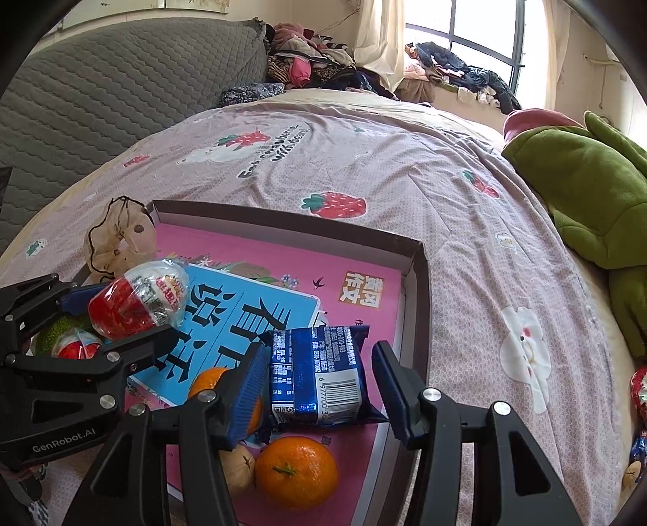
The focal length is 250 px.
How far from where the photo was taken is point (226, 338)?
159 mm

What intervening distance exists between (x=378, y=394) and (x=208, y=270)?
167mm

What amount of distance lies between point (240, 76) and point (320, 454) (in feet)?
5.036

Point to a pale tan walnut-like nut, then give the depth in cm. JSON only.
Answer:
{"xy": [241, 465], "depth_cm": 8.4}

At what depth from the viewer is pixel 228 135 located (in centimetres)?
44.4

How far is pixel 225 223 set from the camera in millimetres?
231

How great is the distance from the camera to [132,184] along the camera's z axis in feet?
1.066

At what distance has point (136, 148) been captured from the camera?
1.569 feet

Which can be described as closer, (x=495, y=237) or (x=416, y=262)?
(x=416, y=262)

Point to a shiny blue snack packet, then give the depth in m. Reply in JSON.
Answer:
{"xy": [320, 372], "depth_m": 0.119}

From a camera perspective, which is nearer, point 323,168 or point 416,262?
point 416,262

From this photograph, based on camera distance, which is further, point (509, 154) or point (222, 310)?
point (509, 154)

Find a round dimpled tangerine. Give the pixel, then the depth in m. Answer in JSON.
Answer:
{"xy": [297, 471], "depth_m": 0.082}

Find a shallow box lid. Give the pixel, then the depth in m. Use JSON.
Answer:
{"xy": [417, 283], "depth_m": 0.179}

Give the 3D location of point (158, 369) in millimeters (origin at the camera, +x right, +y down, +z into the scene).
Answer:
(-112, 59, 137)

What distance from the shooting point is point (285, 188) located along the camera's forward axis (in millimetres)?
298

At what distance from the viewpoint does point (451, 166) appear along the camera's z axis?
0.366 meters

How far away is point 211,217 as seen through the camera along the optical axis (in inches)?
9.16

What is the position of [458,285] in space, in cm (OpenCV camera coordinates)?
(12.4, 0.2, 20.0)

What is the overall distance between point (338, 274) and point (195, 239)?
15.0 cm

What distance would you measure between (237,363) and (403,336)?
4.42 inches
